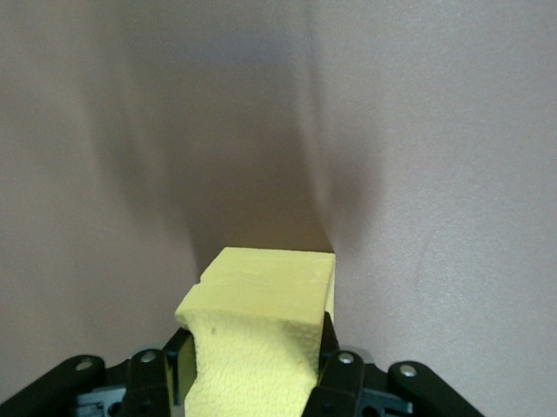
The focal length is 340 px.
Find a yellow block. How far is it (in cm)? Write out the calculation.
Location: (256, 307)
Edges: (191, 331), (320, 336)
Apparent span = sqrt((320 - 191)^2 + (336 - 331)^2) = 129 px
Physical span: about 5.1 cm
Distance from the camera = focal length * physical span / apparent span = 340 * 5.1 / 129 = 13.4 cm
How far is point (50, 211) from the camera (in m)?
0.20
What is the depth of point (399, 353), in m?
0.18
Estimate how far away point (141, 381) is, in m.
0.10
